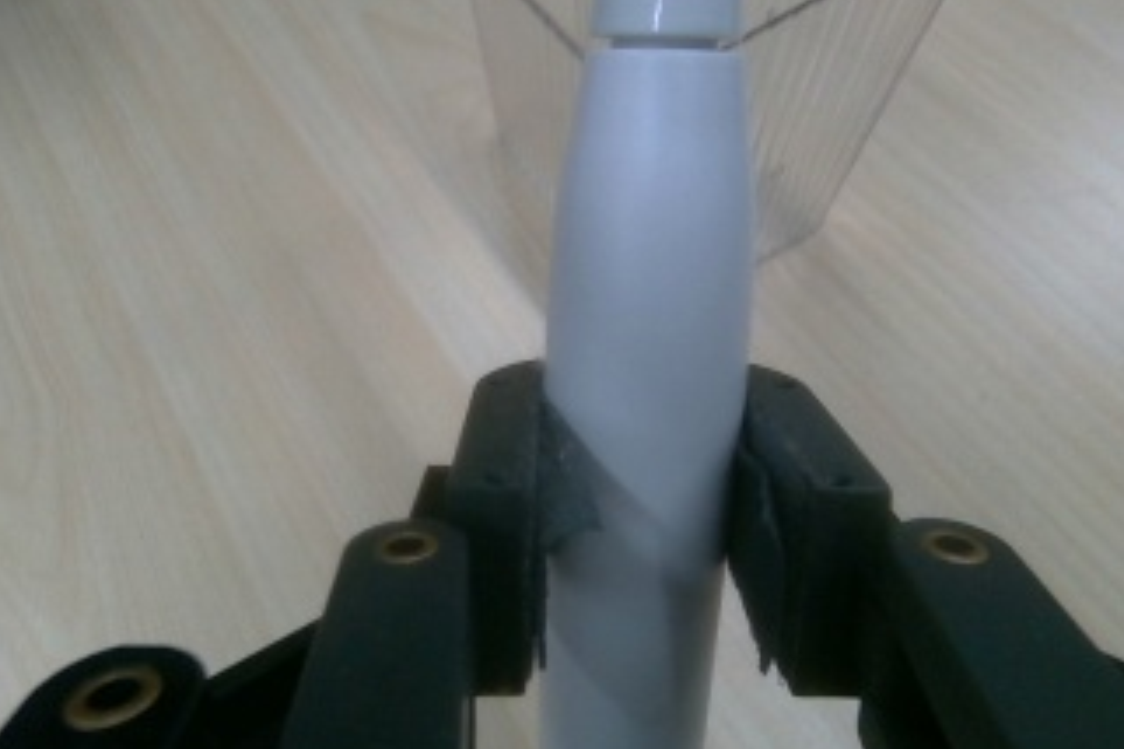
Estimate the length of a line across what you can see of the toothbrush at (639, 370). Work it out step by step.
Physical size ≈ 2.3 cm
Edge pixels: (548, 365), (743, 377)
Size in the image = sqrt((743 - 548)^2 + (377 - 365)^2) = 195 px
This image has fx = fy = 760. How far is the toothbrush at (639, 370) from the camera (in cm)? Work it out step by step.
Depth = focal length * physical size / size in the image = 760 * 2.3 / 195 = 9.0 cm
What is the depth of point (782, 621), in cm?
7.9
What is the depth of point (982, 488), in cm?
22.0
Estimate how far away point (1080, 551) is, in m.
0.212
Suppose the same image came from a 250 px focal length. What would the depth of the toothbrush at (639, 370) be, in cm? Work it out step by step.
Depth = focal length * physical size / size in the image = 250 * 2.3 / 195 = 2.9 cm
